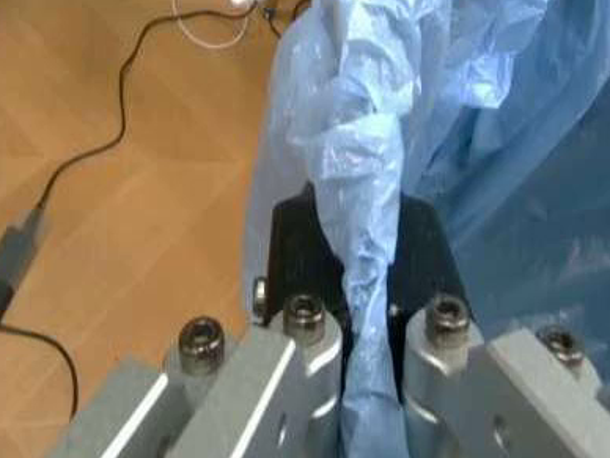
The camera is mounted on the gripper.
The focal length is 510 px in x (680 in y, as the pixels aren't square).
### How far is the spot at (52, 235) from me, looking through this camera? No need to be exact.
About 96 centimeters.

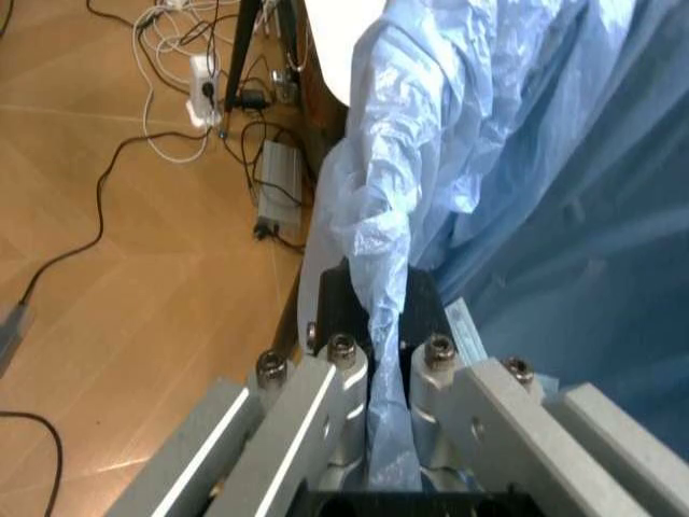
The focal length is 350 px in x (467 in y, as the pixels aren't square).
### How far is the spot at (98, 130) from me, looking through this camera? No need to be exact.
About 105 centimeters.

